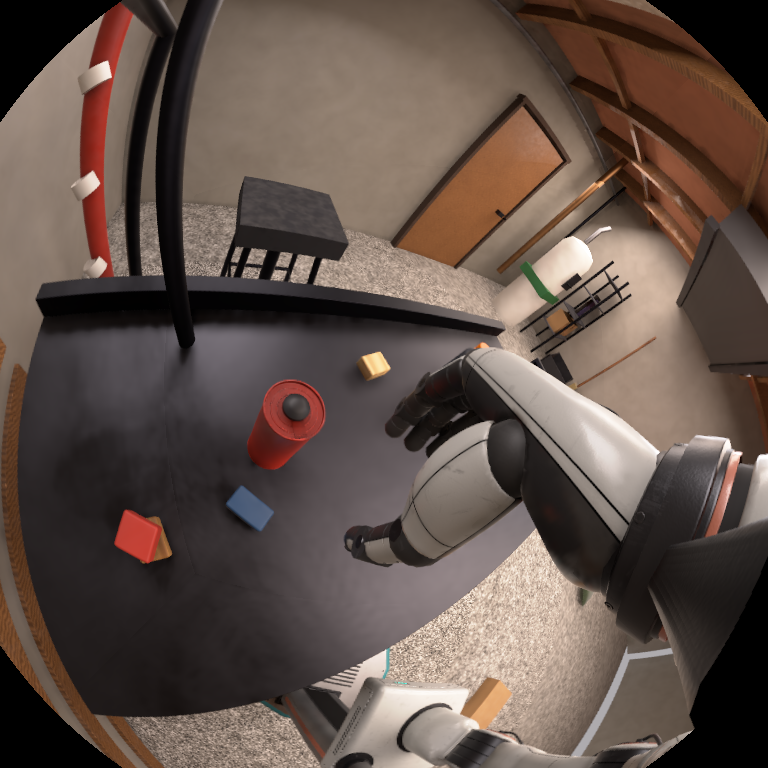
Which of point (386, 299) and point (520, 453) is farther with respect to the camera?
point (386, 299)

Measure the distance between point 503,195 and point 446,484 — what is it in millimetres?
3596

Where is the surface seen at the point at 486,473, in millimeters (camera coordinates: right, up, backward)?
(37, -32, -92)

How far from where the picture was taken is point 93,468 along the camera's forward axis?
0.224m

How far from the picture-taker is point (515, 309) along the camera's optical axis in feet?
11.586

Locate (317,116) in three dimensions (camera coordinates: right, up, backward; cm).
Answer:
(-51.4, 206.6, -141.4)

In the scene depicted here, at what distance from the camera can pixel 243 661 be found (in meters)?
0.211

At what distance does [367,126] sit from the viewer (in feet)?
5.297

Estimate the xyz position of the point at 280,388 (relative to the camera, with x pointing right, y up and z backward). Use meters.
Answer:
(-0.112, -0.005, -0.289)

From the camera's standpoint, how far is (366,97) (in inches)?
53.19

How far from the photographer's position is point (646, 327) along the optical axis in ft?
9.341

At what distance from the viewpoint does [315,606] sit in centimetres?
31.2

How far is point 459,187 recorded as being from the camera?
2365 mm

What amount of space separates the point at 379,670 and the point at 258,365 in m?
1.322

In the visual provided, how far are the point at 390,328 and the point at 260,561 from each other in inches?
22.52

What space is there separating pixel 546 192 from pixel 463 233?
138.6 centimetres

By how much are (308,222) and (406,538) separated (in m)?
1.138

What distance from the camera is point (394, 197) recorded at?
2.424 meters

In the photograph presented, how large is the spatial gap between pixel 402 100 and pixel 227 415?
8.504 ft

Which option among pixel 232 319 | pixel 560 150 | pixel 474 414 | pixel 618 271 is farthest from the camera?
pixel 618 271

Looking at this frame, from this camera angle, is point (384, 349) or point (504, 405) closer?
point (504, 405)

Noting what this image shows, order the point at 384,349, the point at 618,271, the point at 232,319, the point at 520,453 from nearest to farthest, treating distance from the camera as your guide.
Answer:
the point at 520,453
the point at 232,319
the point at 384,349
the point at 618,271

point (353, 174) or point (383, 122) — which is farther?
point (353, 174)
